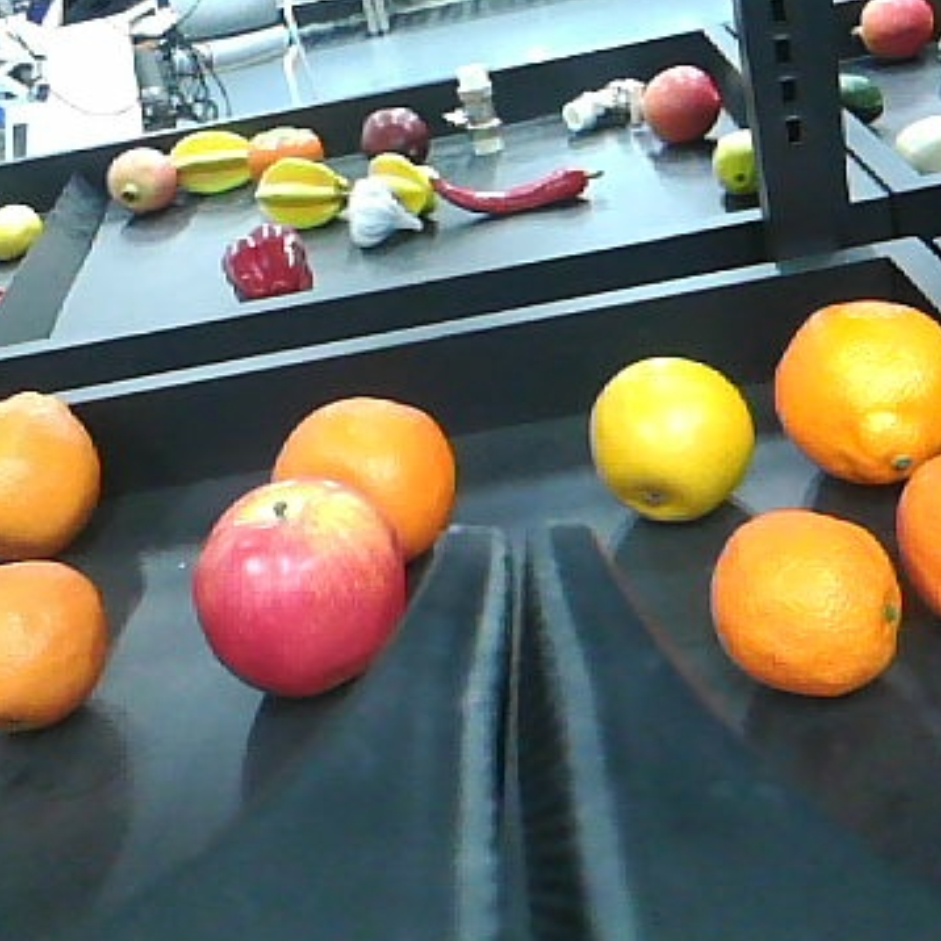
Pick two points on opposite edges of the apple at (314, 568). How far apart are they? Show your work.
Physical span ~ 9.3 cm
Endpoints: (222, 661), (375, 509)
Span in the image = sqrt((375 - 222)**2 + (661 - 509)**2) = 216 px
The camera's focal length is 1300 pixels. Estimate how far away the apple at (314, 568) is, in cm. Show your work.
Distance from the camera = focal length * physical span / span in the image = 1300 * 9.3 / 216 = 56.0 cm
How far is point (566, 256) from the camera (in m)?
0.899
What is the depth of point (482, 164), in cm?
143.2
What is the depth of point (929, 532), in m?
0.536
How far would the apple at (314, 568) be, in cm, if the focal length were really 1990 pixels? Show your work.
Distance from the camera = focal length * physical span / span in the image = 1990 * 9.3 / 216 = 85.7 cm
